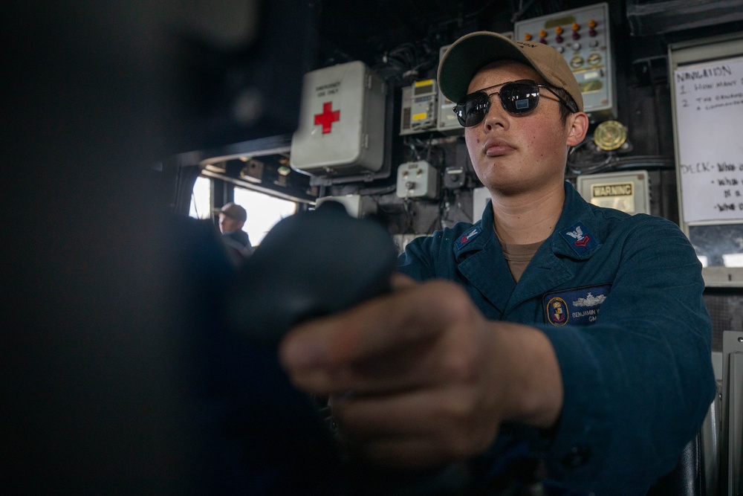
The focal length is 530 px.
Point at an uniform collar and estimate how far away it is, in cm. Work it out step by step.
Position in the image: (561, 240)
Edge pixels: (454, 243), (601, 227)
Span in the image = √((601 - 454)² + (243 - 227)²) = 148 px
Actual span ≈ 19.8 cm
Distance = focal length · actual span / span in the image = 530 · 19.8 / 148 = 70.9 cm
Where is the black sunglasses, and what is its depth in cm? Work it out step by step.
Position in the image: (509, 100)
Edge pixels: (454, 109), (574, 105)
Span in the image = √((574 - 454)² + (109 - 105)²) = 120 px
Actual span ≈ 17.1 cm
Distance = focal length · actual span / span in the image = 530 · 17.1 / 120 = 75.5 cm
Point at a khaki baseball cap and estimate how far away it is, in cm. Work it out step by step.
Position in the image: (501, 49)
Edge pixels: (441, 59), (572, 71)
Span in the image = √((572 - 441)² + (71 - 59)²) = 132 px
Actual span ≈ 19.2 cm
Distance = focal length · actual span / span in the image = 530 · 19.2 / 132 = 77.1 cm
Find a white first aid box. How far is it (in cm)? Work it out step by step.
Position in the image: (340, 122)
Edge pixels: (327, 174), (357, 61)
Span in the image = √((357 - 327)² + (174 - 61)²) = 117 px
Actual span ≈ 35.6 cm
Distance = focal length · actual span / span in the image = 530 · 35.6 / 117 = 161.3 cm
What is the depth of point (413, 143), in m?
1.737
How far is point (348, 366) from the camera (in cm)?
24.5
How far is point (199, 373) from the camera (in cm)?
26.9
